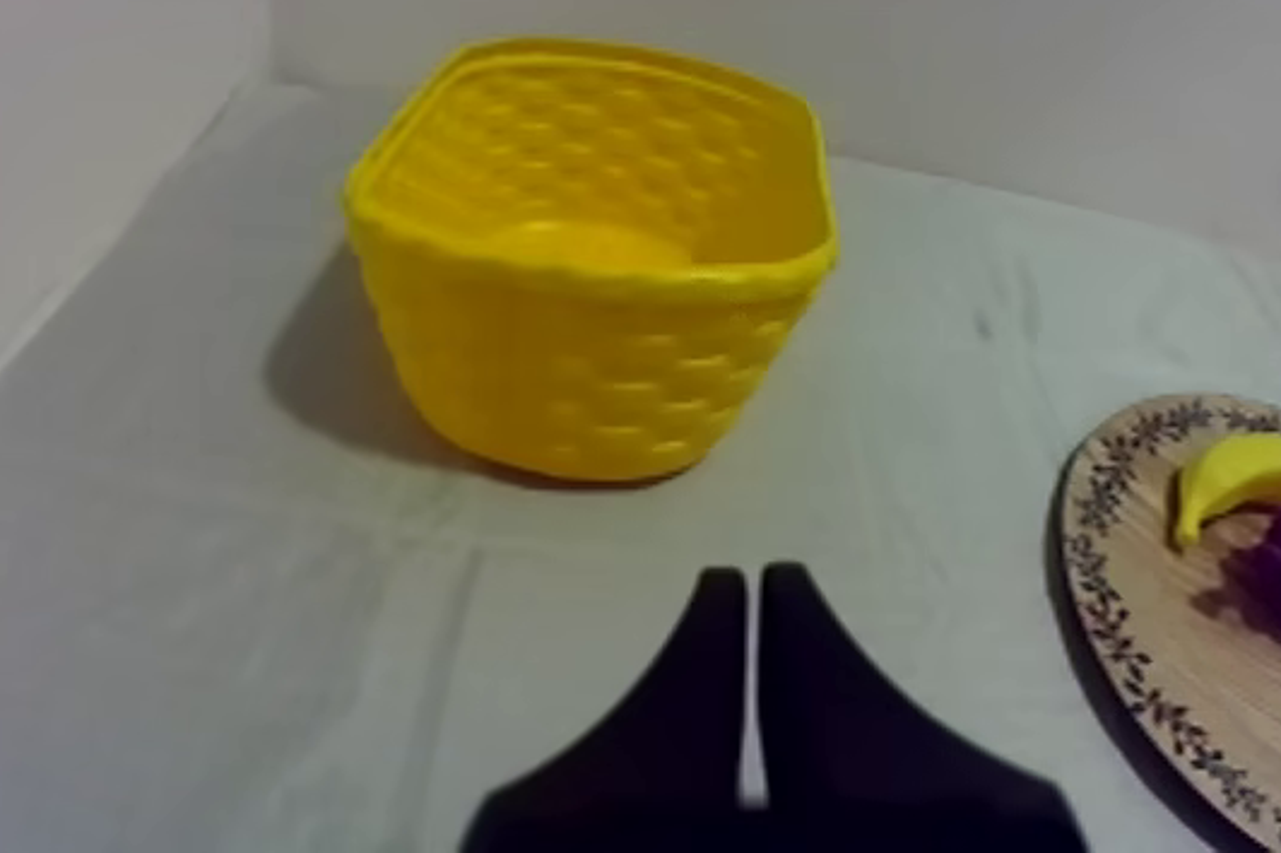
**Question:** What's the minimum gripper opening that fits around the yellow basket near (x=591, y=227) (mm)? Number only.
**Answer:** 174

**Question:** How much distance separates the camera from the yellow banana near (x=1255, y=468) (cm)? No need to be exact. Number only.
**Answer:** 43

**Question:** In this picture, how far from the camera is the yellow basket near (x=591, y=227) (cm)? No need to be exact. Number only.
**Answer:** 53

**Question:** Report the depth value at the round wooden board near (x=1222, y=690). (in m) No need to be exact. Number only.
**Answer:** 0.35

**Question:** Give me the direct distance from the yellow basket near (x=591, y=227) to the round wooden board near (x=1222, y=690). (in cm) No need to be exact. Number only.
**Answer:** 41

